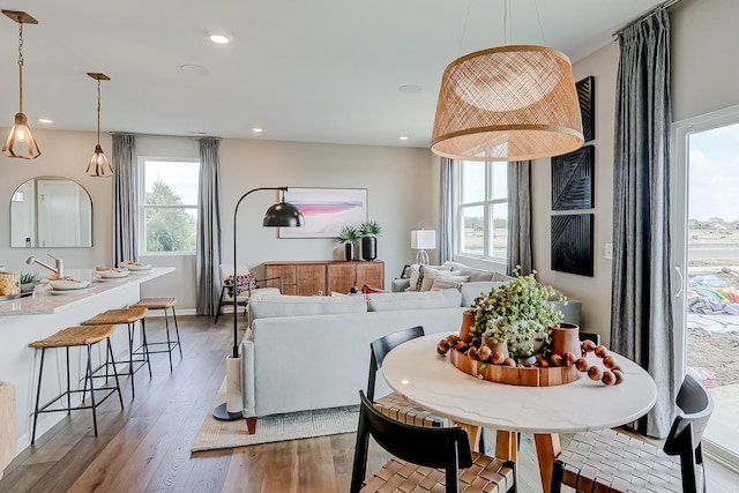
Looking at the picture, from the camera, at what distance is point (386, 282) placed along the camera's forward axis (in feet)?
22.9

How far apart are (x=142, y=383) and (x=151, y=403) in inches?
19.1

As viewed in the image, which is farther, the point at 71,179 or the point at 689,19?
the point at 71,179

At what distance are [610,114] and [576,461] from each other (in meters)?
2.63

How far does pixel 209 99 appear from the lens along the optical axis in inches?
173

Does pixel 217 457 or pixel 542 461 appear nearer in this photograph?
pixel 542 461

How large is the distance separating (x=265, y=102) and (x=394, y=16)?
224 cm

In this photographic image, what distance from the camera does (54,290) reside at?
274 cm

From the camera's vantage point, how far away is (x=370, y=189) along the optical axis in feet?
22.5

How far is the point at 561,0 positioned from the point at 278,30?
73.8 inches

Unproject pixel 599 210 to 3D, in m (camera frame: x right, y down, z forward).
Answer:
(1.81, -0.28, 3.16)

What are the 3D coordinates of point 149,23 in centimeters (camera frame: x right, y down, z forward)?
(-153, -155, 279)

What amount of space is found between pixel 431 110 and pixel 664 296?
3.16 meters

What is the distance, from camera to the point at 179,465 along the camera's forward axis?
2.33 metres

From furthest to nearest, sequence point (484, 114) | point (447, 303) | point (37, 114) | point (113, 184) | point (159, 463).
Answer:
point (113, 184), point (37, 114), point (447, 303), point (159, 463), point (484, 114)

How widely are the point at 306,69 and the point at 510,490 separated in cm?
343

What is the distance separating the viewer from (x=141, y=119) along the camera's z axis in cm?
516

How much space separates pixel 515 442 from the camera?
1.87 metres

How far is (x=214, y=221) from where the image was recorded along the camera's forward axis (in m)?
6.12

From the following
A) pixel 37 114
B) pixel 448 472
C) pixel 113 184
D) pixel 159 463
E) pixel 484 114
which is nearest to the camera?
pixel 448 472

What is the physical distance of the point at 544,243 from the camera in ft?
12.6

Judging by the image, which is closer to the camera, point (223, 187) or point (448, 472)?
point (448, 472)

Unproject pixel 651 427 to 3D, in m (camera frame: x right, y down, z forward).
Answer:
(1.83, 1.18, 2.61)
